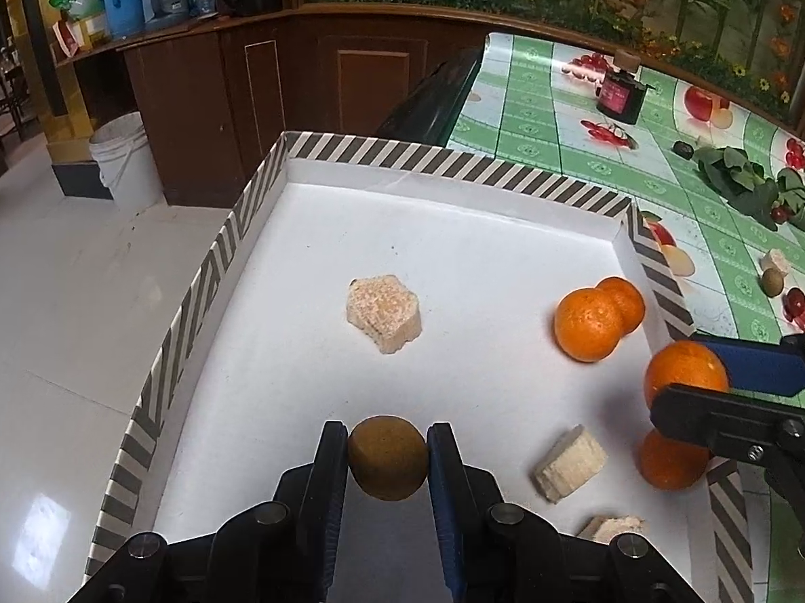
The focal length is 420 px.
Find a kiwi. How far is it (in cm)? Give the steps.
Location: (388, 449)
Edges: (387, 416), (387, 500)
Size in the image = 500 - 416 = 84 px
Physical size ≈ 2.4 cm
Distance from the camera = focal length × physical size / size in the image = 420 × 2.4 / 84 = 12.0 cm
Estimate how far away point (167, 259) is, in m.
1.314
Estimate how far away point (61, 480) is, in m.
0.820
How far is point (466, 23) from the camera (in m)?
0.924
